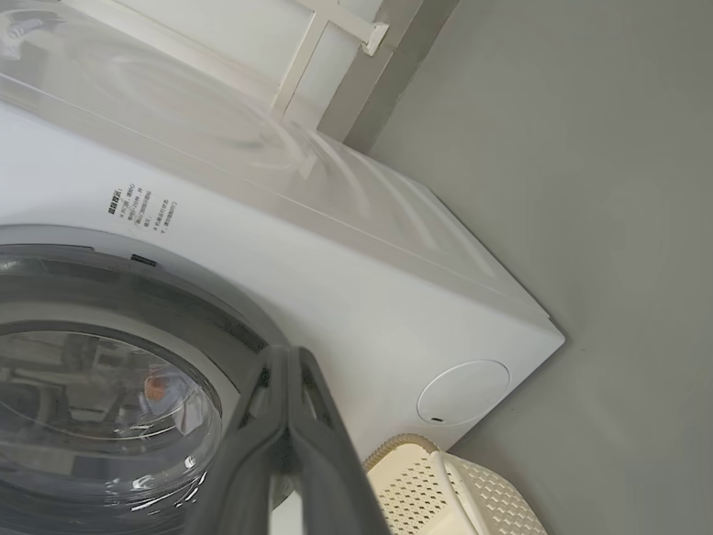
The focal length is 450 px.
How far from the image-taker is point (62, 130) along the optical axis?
0.251 metres

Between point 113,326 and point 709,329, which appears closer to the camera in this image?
point 113,326

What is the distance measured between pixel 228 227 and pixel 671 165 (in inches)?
17.61

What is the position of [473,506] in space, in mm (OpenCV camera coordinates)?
(95, 197, 379)

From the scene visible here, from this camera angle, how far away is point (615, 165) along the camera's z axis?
55.3 cm

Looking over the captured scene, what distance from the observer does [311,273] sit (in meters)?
0.362

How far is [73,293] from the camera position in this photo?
0.263 metres

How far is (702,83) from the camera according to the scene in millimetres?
499

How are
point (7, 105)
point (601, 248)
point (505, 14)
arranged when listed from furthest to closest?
point (505, 14), point (601, 248), point (7, 105)

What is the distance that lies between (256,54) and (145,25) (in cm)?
24.2

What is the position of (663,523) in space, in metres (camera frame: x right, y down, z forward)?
(0.254, 0.213, 0.400)

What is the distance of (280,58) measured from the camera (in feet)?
3.289

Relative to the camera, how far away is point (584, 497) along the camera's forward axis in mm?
458

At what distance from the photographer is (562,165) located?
617 mm

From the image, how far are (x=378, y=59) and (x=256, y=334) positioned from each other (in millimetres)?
848

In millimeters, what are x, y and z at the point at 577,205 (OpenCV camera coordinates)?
(255, -72, 577)

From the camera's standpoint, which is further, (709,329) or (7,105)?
(709,329)

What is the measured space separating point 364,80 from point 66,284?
899 mm

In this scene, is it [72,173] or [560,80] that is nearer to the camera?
[72,173]

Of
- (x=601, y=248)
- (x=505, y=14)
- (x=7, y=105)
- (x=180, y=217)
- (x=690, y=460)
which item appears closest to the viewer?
(x=7, y=105)

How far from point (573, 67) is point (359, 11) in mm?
549

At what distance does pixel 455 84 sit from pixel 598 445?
64.7 cm

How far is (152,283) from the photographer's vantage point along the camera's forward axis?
28.3cm
